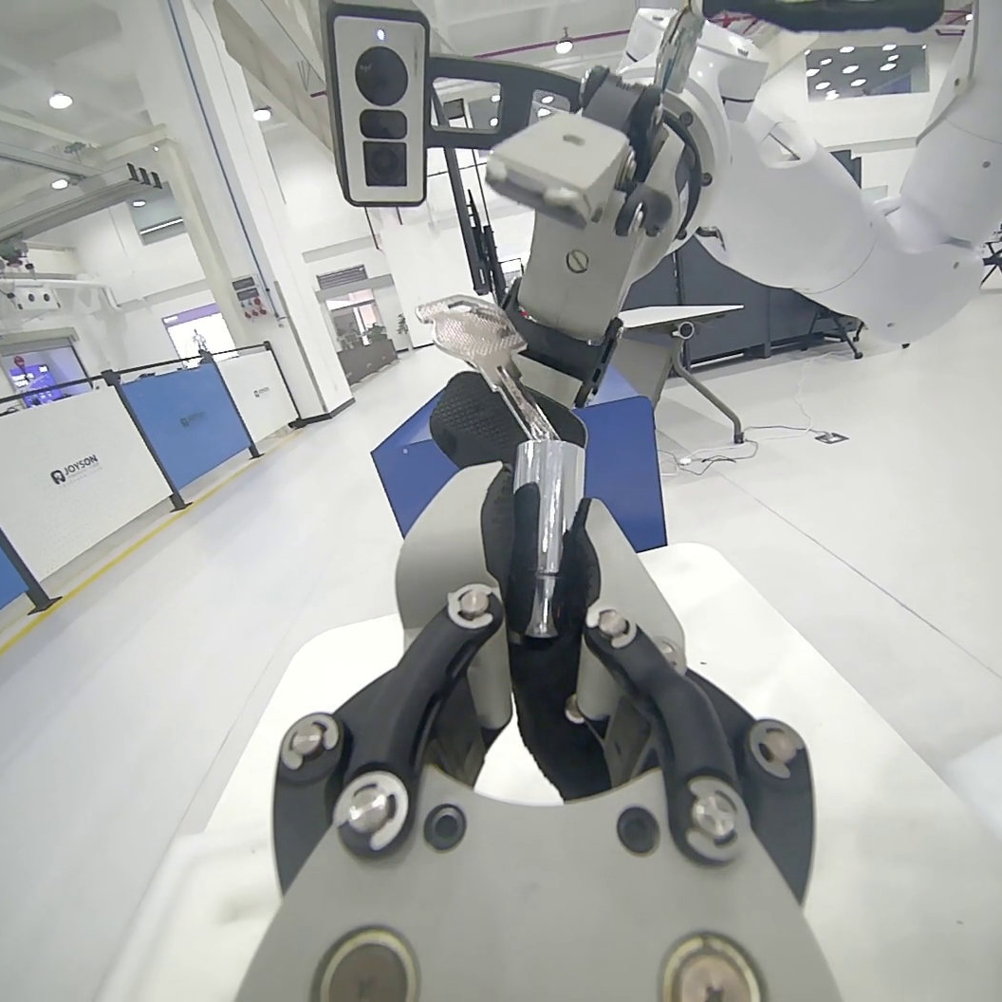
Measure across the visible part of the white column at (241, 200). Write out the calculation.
Actual size ≈ 103.1 cm
Edges: (185, 221), (279, 188)
Size in the image = sqrt((279 - 185)^2 + (221 - 188)^2) = 100 px
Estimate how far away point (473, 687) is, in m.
0.09
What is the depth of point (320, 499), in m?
3.13
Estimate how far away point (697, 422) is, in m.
3.03
